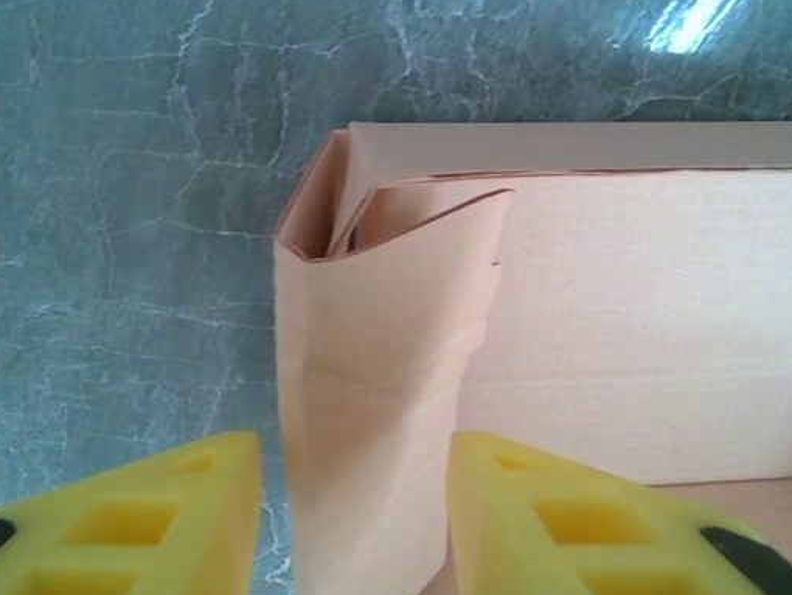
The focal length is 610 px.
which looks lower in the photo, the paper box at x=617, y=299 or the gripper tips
The gripper tips are lower in the photo.

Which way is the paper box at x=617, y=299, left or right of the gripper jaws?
It's right for the paper box at x=617, y=299.

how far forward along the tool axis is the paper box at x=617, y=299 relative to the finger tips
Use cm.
Close to 4.4 cm.

